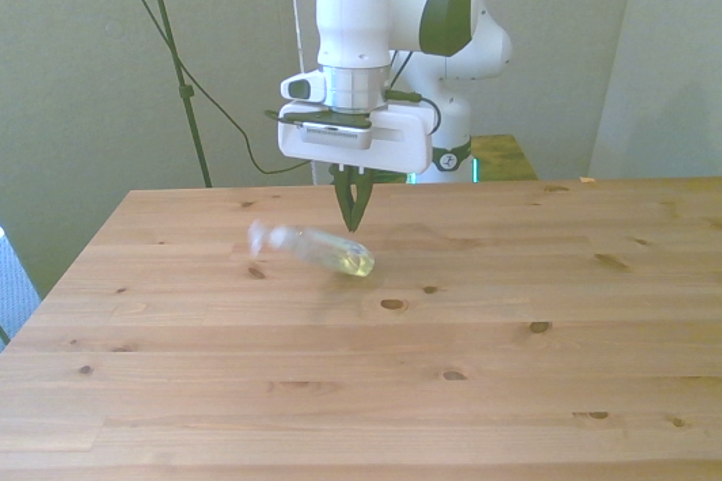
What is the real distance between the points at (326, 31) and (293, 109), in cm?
11.0
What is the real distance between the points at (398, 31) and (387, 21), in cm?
5.4
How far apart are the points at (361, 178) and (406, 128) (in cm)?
9.6
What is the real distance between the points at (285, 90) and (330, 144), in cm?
8.5
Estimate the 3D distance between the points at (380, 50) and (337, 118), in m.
0.094
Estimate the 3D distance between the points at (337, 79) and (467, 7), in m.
0.175
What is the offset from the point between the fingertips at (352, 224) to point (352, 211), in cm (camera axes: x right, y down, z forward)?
0.1, -1.8, -2.3
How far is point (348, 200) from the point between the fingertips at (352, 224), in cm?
4.3
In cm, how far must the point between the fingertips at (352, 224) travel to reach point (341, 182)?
6.7
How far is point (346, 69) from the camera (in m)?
0.597
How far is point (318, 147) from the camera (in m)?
0.679
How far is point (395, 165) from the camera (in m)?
0.653
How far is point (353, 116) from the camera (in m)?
0.632
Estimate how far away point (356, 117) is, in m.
0.633
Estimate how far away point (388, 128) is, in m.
0.638
